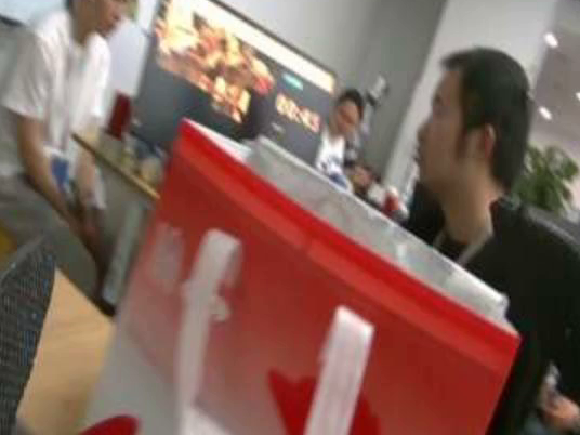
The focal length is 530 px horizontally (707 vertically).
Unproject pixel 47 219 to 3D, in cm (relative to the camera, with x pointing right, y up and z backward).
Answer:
(-82.0, -0.6, -169.1)

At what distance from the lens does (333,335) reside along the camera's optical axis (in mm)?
350

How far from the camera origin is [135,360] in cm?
45.1

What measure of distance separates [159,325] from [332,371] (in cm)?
16.5

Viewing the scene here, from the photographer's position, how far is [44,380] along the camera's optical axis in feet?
1.941

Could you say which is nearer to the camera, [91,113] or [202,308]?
[202,308]

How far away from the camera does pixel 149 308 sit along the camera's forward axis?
17.36 inches

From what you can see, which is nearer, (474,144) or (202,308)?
(202,308)

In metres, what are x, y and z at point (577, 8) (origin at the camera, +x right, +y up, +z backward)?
(2.671, 1.481, -5.215)

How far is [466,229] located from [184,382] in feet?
2.992

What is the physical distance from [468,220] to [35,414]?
0.933 metres

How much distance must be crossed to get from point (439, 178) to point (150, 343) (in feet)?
2.863

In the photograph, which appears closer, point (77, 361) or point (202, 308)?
point (202, 308)

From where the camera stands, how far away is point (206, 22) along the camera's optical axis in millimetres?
1440

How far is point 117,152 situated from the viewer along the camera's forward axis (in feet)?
5.014

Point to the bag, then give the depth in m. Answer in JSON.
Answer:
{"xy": [290, 400], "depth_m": 0.386}

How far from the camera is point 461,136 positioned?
1.138 metres

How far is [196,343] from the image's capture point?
410 millimetres
